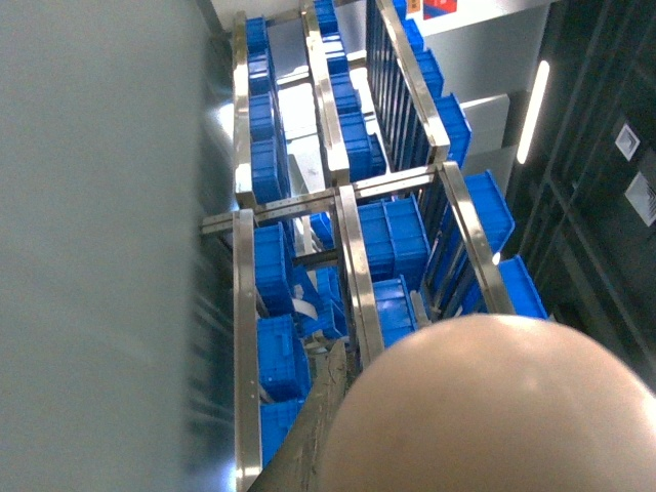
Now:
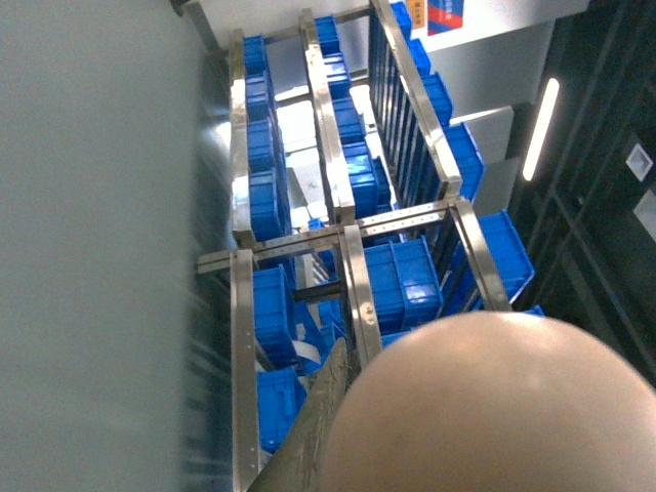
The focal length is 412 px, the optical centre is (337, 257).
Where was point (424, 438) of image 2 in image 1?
on the gripper
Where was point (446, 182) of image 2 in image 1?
[435, 147]
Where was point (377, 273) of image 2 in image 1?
[370, 228]
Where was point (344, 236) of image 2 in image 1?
[340, 197]
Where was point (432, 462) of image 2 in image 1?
on the gripper
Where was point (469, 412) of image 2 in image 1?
on the gripper
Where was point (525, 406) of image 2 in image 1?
on the gripper
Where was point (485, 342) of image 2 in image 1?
on the gripper
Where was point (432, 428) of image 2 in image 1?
on the gripper
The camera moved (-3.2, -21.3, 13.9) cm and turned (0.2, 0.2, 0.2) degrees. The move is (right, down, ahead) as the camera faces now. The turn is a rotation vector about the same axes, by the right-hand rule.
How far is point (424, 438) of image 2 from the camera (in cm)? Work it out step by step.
Same point in image 1: it moves with the camera, so can't triangulate
Depth by eye ≈ 7.1 cm
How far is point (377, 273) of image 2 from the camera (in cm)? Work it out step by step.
Same point in image 1: (370, 228)
Lens distortion: small
With the camera's turn undone = (370, 228) rotated by (-0.2, -0.2, -0.2) degrees = (368, 229)
Shift in y = 229 − 273 = -44 px
Pixels from centre = 229 − 257 = -28 px
Depth = (focal length × move down − pixels from centre × move ahead) / shift = (412 × (-21.3) − (-28) × 13.9) / (-44) = (-8775.6 − (-389.2)) / (-44) = -8386.4 / (-44) = 190.6 cm
